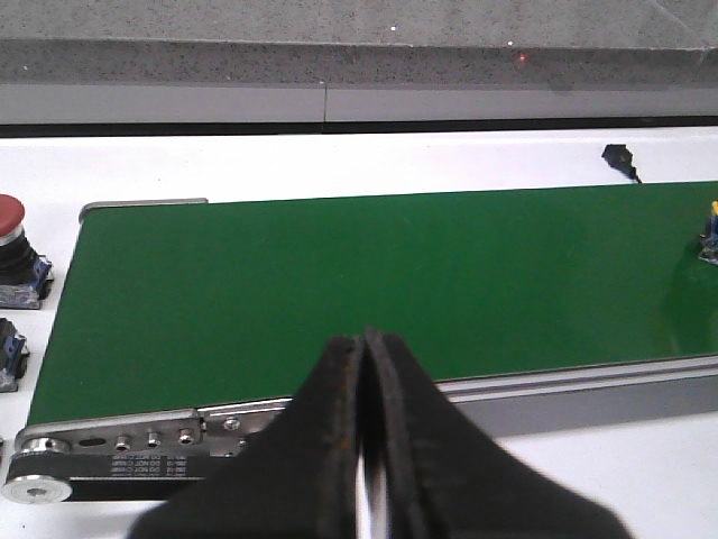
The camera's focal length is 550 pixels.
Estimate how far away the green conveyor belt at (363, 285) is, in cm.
34.3
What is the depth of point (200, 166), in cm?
50.6
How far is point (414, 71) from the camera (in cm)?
52.7
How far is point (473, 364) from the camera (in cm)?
29.9
